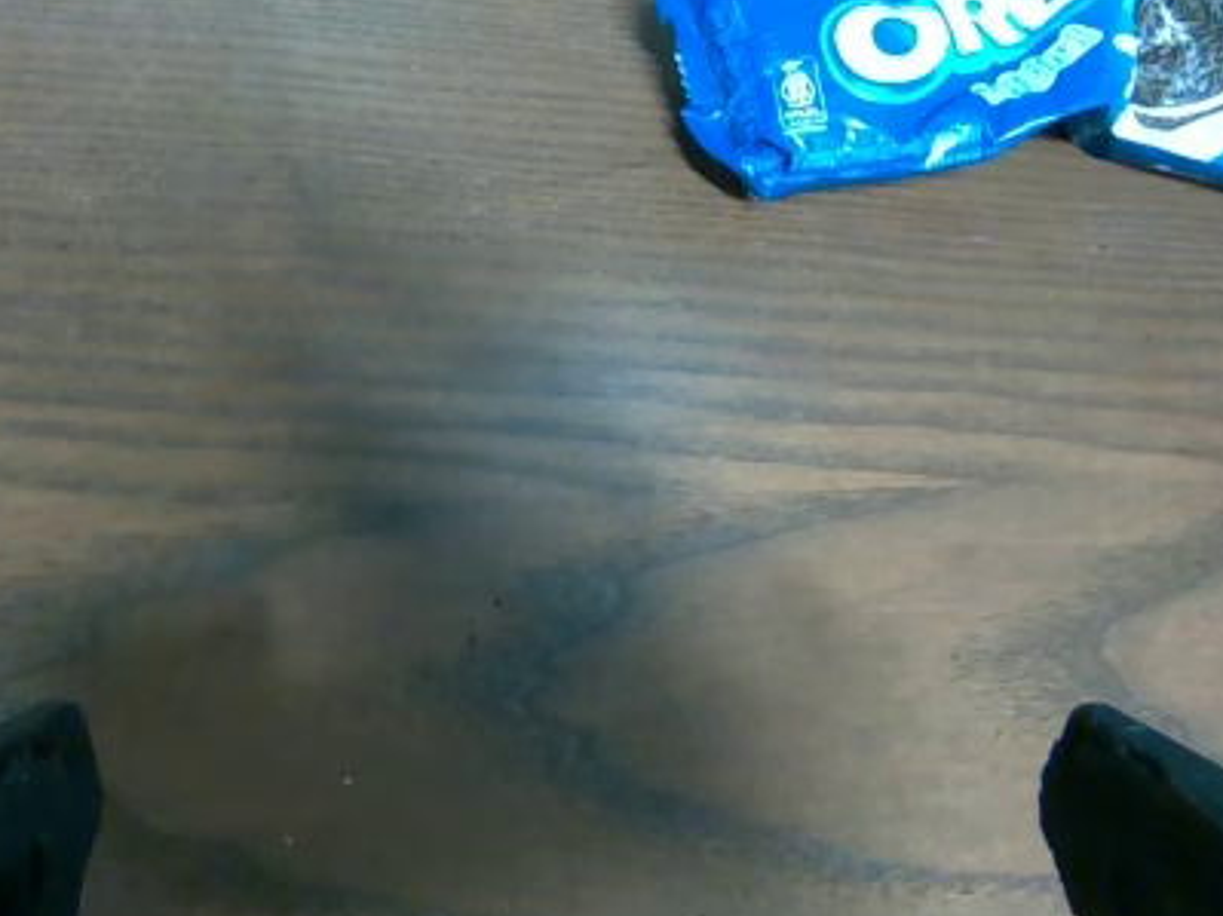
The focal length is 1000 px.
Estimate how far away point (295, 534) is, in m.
0.177
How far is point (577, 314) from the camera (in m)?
0.207
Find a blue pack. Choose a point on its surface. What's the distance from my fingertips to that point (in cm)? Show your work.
Where the fingertips would meet: pixel (554, 758), depth ≈ 9.5 cm
Blue pack: pixel (875, 78), depth ≈ 21.7 cm
Forward = object depth − fingertip depth = 21.7 − 9.5 = 12.2 cm
Right of the fingertips ≈ 6.9 cm
Down from the fingertips ≈ -10.6 cm
Straight-line distance = √(forward² + right² + down²) = √(12.2² + 6.9² + (-10.6)²) = 17.6 cm
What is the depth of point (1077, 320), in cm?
22.9
